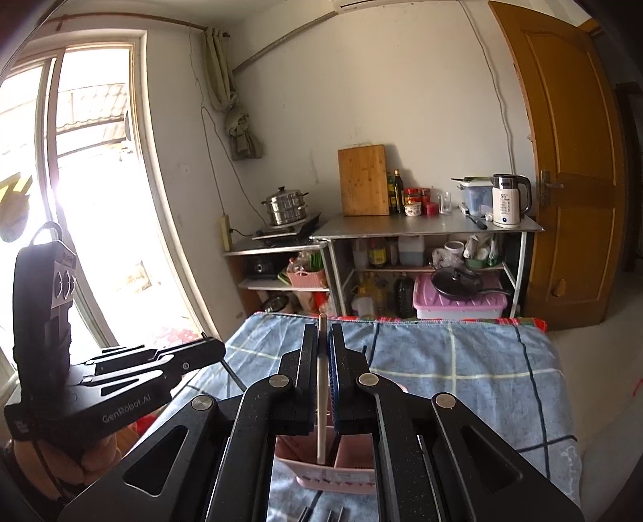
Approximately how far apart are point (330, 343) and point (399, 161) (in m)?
1.511

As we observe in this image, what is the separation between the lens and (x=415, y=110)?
118.0 centimetres

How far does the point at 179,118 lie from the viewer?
3.688 feet

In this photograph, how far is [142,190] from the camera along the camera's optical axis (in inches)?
45.54

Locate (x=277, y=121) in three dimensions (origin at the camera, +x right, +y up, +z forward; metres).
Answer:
(-0.302, 1.052, 1.519)

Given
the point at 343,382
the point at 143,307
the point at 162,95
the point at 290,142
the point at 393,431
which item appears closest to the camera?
the point at 393,431

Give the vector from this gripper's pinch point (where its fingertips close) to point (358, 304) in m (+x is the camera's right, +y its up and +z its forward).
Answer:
(0.243, -0.187, 1.414)

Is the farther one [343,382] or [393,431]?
[343,382]

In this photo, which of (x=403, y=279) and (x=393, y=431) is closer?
(x=393, y=431)

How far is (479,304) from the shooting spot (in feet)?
3.515

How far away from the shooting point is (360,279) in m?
1.654

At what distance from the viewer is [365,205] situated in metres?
1.496

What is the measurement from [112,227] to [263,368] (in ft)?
11.092

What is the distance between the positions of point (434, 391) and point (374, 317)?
1234 millimetres

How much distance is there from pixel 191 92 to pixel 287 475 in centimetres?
186.8

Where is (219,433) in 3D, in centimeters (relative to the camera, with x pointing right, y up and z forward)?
(-3.2, -5.3, 6.2)

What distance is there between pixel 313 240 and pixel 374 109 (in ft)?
3.007

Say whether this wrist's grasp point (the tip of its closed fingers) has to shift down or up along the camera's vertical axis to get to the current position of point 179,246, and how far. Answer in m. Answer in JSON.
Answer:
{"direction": "up", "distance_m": 0.171}

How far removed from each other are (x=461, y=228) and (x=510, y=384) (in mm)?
879

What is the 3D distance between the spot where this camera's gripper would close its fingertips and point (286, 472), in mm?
305

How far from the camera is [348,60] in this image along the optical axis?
1162 millimetres

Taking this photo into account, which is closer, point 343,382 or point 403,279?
point 343,382

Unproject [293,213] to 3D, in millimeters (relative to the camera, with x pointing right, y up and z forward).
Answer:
(-157, 337, 1446)

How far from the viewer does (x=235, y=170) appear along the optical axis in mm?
1605

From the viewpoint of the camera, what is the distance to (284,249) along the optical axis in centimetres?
132.9

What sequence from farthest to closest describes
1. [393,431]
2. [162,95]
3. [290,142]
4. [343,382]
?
1. [290,142]
2. [162,95]
3. [343,382]
4. [393,431]

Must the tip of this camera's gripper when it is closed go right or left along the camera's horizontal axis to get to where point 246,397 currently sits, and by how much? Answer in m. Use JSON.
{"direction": "left", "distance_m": 0.024}
